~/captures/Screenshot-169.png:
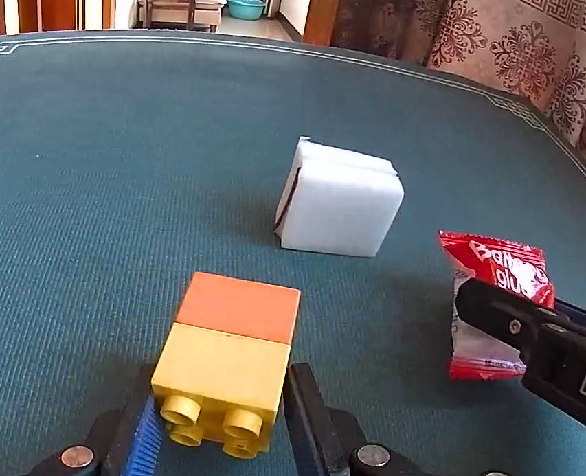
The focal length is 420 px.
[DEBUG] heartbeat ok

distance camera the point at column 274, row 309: Roughly 11.4 cm.
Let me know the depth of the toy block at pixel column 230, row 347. Roughly 10.4 cm.
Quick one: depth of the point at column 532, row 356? Roughly 12.0 cm.
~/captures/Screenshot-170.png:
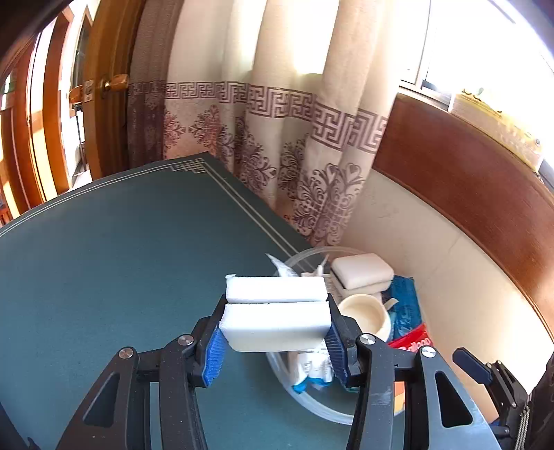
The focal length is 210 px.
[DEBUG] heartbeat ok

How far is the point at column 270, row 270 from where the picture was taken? Roughly 28.0 cm.
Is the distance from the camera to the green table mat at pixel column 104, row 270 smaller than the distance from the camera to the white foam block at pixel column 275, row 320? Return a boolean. False
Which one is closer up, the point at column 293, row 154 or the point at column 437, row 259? The point at column 437, row 259.
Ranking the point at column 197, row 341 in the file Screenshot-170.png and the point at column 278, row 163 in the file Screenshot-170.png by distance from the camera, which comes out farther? The point at column 278, row 163 in the file Screenshot-170.png.
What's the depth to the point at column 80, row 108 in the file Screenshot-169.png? Roughly 26.9 cm.
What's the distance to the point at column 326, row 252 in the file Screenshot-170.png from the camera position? Roughly 28.2 cm.
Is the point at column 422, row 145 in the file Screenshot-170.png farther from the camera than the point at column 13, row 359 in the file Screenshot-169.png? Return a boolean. True
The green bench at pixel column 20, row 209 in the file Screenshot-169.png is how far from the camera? Roughly 18.9 cm.
